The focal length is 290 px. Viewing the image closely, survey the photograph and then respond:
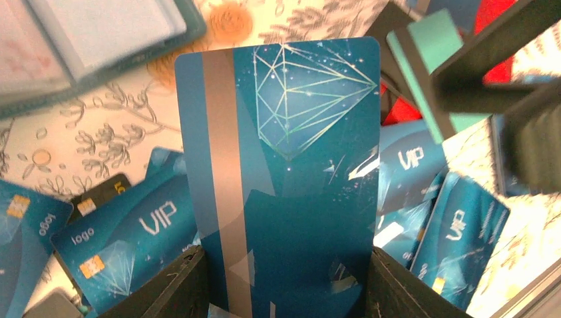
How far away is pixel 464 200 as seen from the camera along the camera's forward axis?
0.200m

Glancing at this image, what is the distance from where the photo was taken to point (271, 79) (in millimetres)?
73

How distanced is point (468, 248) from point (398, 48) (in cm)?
14.9

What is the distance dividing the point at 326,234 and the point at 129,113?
14.6 centimetres

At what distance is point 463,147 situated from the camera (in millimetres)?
210

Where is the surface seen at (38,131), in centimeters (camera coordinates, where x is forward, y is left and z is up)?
(16.3, 13.8, 1.6)

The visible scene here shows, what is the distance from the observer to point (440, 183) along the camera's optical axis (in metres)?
0.199

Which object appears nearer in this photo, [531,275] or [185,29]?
[185,29]

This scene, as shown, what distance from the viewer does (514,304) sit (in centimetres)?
21.1

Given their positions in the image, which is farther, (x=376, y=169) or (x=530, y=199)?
(x=530, y=199)

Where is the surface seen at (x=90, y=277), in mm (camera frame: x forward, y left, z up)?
(159, 106, -65)

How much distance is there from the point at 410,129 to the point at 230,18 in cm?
14.1

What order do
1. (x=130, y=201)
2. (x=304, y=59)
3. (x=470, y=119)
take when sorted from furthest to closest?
1. (x=470, y=119)
2. (x=130, y=201)
3. (x=304, y=59)

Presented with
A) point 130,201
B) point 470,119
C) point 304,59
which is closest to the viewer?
point 304,59

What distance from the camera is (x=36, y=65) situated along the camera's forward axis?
0.499 ft

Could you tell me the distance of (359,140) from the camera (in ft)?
0.247

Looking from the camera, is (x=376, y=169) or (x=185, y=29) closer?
(x=376, y=169)

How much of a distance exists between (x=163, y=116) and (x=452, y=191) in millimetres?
198

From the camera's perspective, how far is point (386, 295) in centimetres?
6.4

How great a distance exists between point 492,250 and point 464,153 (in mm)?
74

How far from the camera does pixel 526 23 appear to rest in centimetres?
8.1

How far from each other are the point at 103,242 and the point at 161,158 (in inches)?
2.22

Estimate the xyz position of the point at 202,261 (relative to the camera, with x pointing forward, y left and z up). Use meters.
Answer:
(0.082, 0.022, -0.029)
